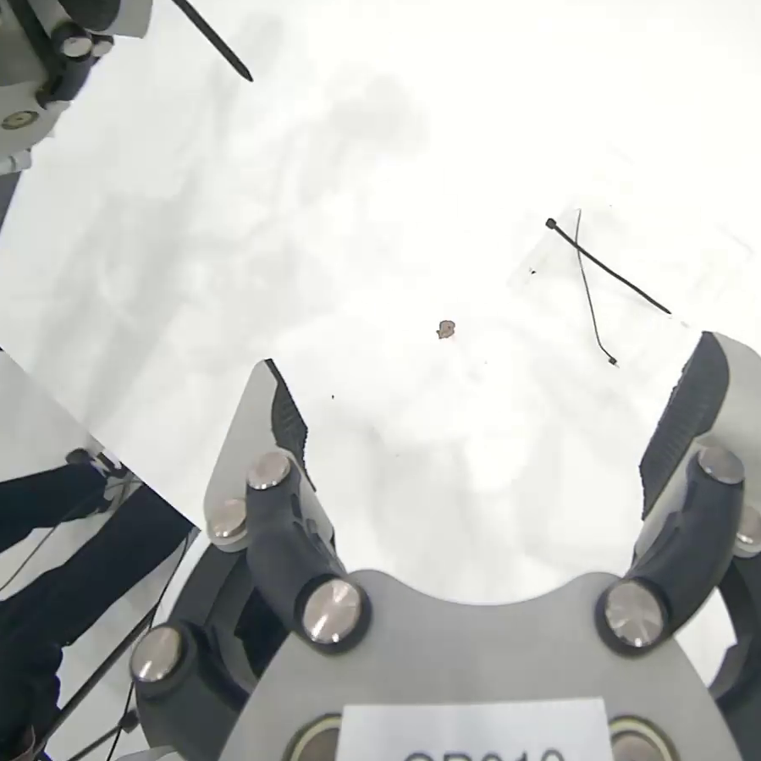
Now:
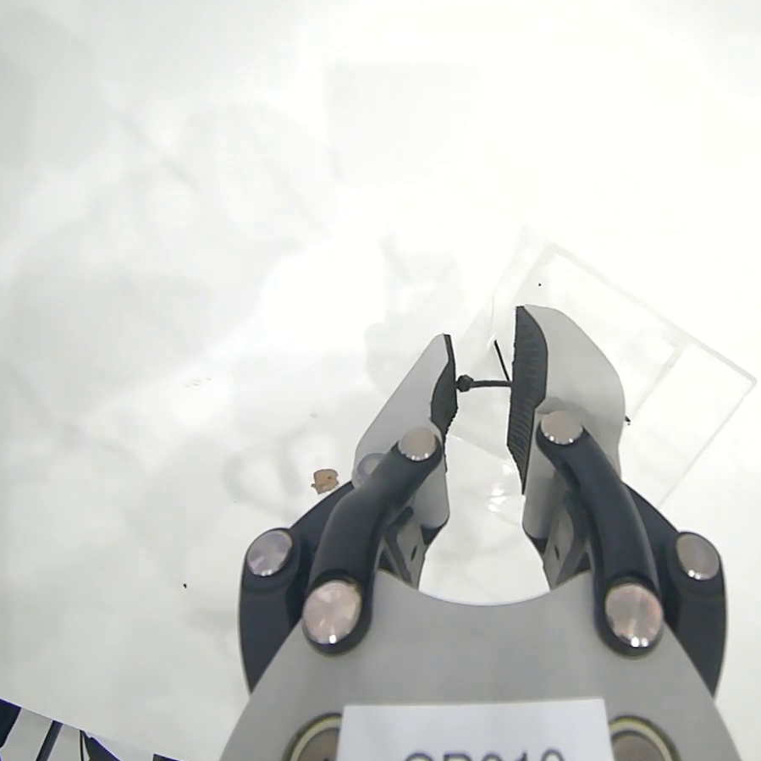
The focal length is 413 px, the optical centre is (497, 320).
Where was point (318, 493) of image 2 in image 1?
[440, 338]
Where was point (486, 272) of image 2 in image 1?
[573, 197]
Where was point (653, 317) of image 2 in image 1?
[693, 241]
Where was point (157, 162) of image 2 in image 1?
[397, 119]
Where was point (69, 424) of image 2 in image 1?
[303, 265]
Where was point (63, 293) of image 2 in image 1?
[326, 186]
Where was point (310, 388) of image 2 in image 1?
[449, 262]
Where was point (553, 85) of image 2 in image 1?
[628, 86]
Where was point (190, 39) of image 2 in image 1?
[428, 58]
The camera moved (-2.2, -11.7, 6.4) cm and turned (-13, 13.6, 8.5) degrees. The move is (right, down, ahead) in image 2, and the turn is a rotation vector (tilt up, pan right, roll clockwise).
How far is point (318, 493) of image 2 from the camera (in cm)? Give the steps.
Same point in image 1: (440, 338)
Lens distortion: small
Corrected for the turn = (440, 338) rotated by (13, -13.6, -8.5) degrees = (329, 258)
Disparity in y = 258 - 493 = -235 px
Pixels from centre = 258 - 320 = -62 px
Depth = (focal length * move down - pixels from centre * move ahead) / disparity = (413 * (-11.7) - (-62) * 6.4) / (-235) = (-4832.1 - (-396.8)) / (-235) = -4435.3 / (-235) = 18.9 cm
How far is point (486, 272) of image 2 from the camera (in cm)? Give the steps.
Same point in image 1: (573, 197)
Lens distortion: small
Corrected for the turn = (573, 197) rotated by (13, -13.6, -8.5) degrees = (449, 84)
Disparity in y = 84 - 272 = -188 px
Pixels from centre = 84 - 320 = -236 px
Depth = (focal length * move down - pixels from centre * move ahead) / disparity = (413 * (-11.7) - (-236) * 6.4) / (-188) = (-4832.1 - (-1510.4)) / (-188) = -3321.7 / (-188) = 17.7 cm
